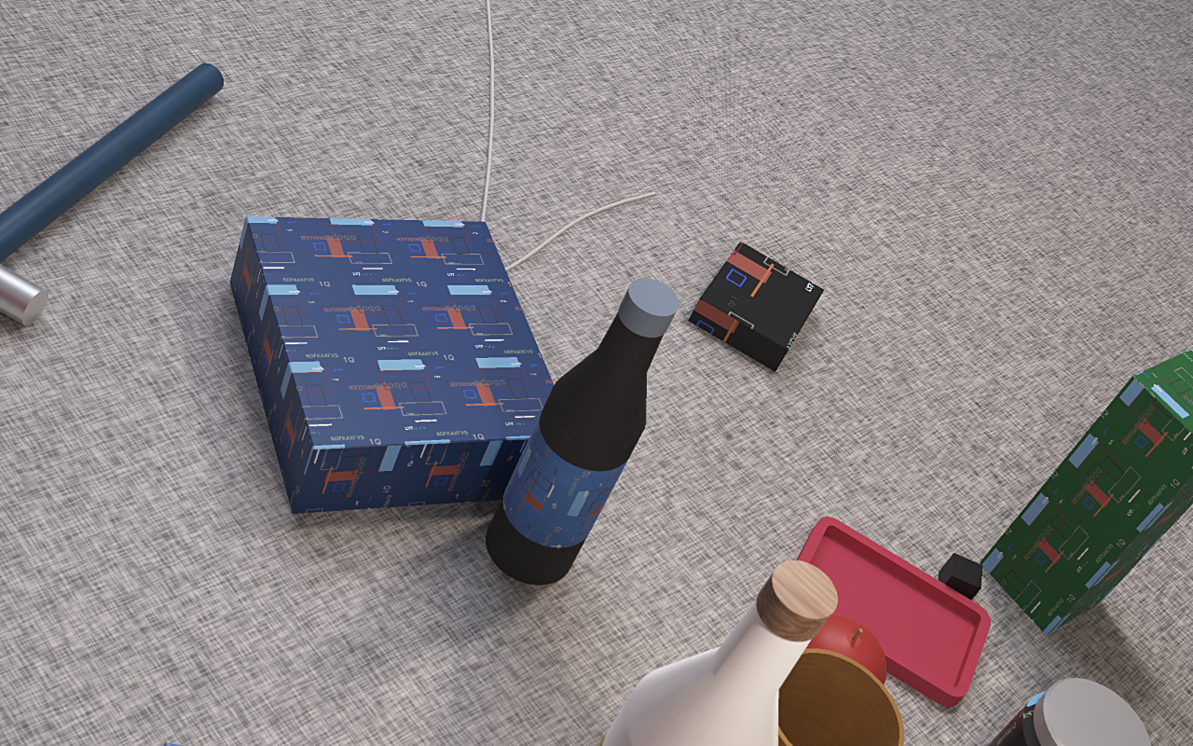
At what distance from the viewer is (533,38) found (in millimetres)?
1450

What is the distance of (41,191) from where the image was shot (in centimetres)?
106.5

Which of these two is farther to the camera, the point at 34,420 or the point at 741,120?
the point at 741,120

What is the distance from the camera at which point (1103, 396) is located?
1359 millimetres

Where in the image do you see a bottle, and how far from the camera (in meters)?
(581, 444), 0.915 meters

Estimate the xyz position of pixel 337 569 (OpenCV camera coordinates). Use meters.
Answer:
(-0.158, 0.120, 0.963)

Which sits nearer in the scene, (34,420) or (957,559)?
(34,420)

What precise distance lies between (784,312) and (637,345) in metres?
0.390

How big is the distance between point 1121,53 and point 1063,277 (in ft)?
1.681

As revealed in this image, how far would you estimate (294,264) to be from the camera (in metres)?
1.042

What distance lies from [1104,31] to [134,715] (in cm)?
146.7

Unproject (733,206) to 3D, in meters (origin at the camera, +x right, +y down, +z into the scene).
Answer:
(0.119, -0.145, 1.371)

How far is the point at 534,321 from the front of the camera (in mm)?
1180

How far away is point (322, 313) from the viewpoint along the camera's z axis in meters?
1.019

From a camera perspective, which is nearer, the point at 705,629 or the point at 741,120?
the point at 705,629

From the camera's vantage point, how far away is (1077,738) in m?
0.881

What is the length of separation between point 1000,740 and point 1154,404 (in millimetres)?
250

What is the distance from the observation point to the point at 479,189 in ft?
4.160

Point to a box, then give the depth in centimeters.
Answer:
(387, 359), 101.0 centimeters
